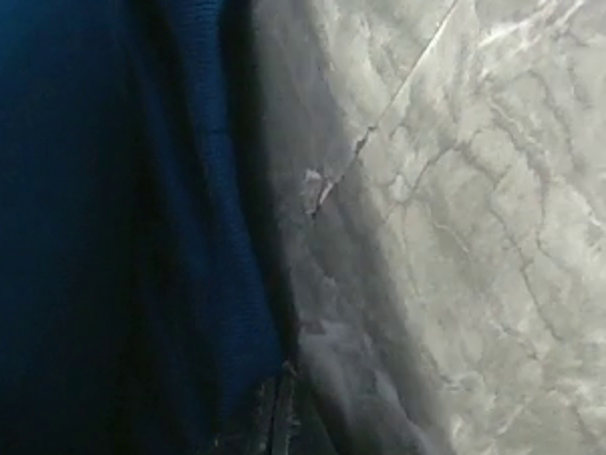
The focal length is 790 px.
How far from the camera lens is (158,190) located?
0.491 feet

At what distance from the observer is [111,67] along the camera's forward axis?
5.38 inches

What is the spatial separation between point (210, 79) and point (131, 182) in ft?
0.078

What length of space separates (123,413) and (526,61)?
0.111 metres

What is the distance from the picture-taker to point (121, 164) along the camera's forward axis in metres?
0.142

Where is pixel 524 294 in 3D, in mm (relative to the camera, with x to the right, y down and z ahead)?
(23, 7, 82)

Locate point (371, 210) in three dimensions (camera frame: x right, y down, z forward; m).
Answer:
(0.009, -0.002, 0.110)

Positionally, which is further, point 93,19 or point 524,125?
point 93,19

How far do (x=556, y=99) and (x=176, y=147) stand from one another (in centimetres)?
8.8

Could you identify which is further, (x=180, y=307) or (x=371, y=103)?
(x=180, y=307)

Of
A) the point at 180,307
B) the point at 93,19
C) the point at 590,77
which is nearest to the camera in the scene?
the point at 590,77

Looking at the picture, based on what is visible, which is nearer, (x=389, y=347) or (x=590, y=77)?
(x=590, y=77)

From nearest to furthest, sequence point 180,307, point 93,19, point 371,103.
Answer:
point 371,103 < point 93,19 < point 180,307

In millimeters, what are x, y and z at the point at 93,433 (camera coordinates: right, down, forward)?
(-39, 38, 143)

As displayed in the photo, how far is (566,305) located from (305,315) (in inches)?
2.74

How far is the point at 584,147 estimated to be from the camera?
0.232ft

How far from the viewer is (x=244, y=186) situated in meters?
0.158

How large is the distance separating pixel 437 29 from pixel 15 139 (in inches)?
2.65

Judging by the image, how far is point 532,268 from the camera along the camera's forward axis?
0.080m

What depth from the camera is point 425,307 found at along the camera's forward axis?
101 mm

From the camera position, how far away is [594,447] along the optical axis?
0.075 m

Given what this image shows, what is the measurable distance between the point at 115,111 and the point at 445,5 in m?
0.071

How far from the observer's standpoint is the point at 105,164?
0.137 m
